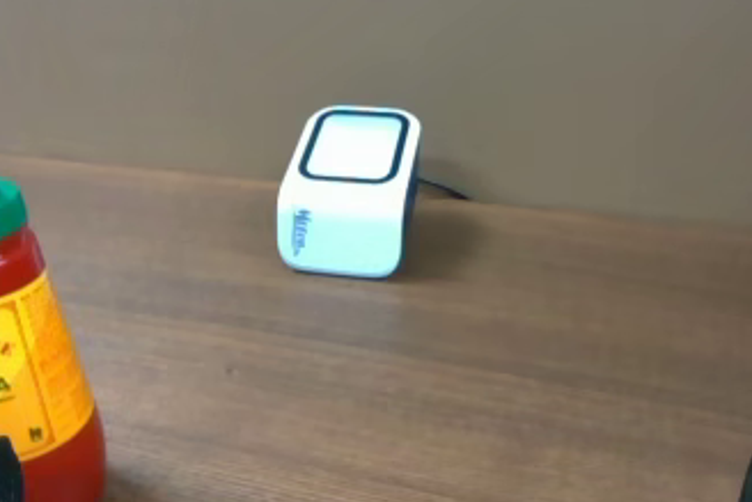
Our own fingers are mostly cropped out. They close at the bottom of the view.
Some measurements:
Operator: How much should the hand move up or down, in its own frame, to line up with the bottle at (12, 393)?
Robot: Shift 0.111 metres down.
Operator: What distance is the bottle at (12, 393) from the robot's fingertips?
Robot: Distance is 0.240 metres.
